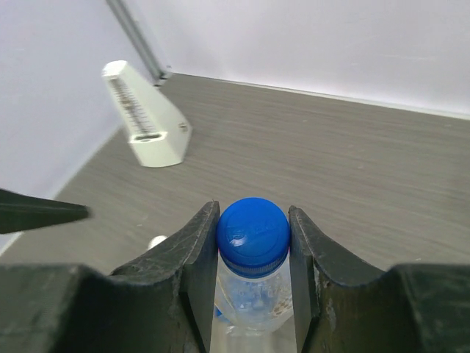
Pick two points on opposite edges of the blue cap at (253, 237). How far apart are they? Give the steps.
Physical span ~ 3.2 cm
Edges: (253, 198), (253, 277)
Span in pixels = 277 - 198 = 79 px
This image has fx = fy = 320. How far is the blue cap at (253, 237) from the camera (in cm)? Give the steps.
Distance from the camera = focal length * physical span / span in pixels = 320 * 3.2 / 79 = 13.0 cm
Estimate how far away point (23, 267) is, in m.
0.04
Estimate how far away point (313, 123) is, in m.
0.60
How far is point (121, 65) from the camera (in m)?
0.52
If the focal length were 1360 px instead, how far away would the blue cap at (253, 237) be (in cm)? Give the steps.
Distance from the camera = focal length * physical span / span in pixels = 1360 * 3.2 / 79 = 55.1 cm
